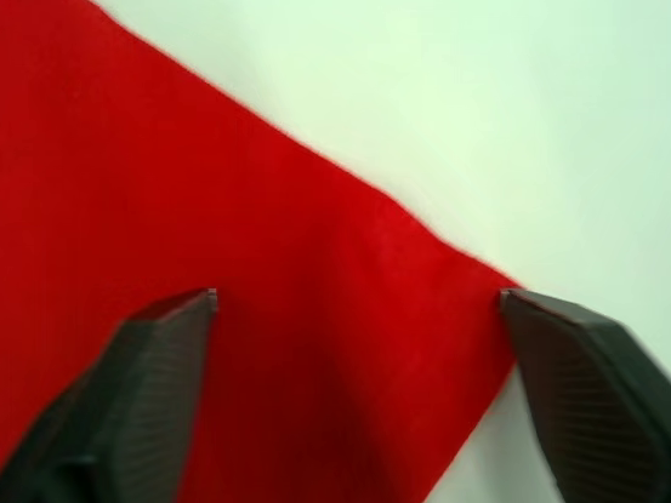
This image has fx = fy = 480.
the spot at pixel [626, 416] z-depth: 0.061 m.
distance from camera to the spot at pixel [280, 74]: 0.119 m.
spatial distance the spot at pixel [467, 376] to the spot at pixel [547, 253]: 0.031 m.
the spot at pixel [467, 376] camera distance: 0.096 m.
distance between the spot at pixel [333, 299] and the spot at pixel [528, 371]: 0.038 m.
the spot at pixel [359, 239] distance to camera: 0.101 m.
